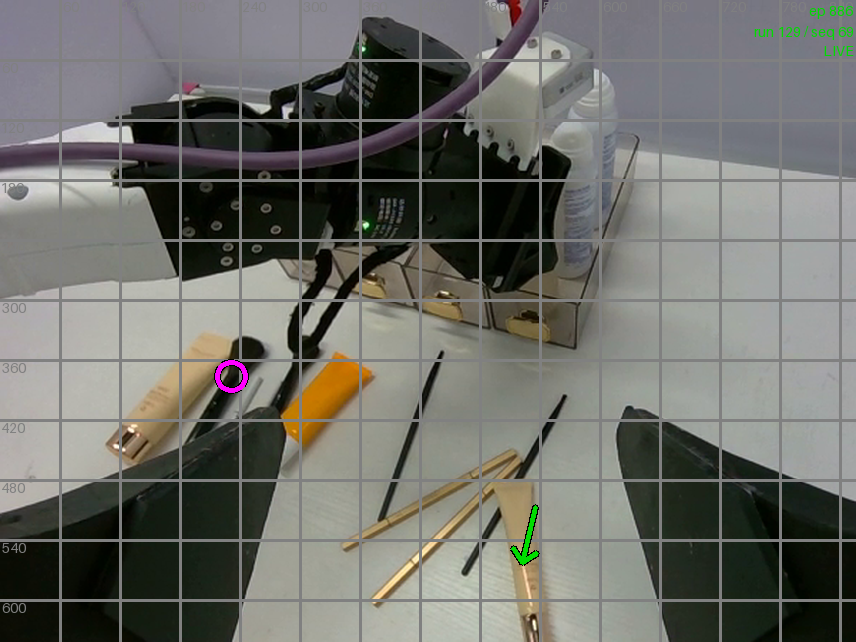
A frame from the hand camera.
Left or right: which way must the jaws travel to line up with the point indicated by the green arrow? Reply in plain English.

For alignment with the point indicated by the green arrow, the direction of travel is right.

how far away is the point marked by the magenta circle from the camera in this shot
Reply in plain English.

The camera is separated from the point marked by the magenta circle by 0.530 m.

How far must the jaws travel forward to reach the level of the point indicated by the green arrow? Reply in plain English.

In the pointing direction, the distance still to close between the jaws and the point indicated by the green arrow is 0.056 m.

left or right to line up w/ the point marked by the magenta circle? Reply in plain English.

Relative to my fingers, the point marked by the magenta circle is on my left.

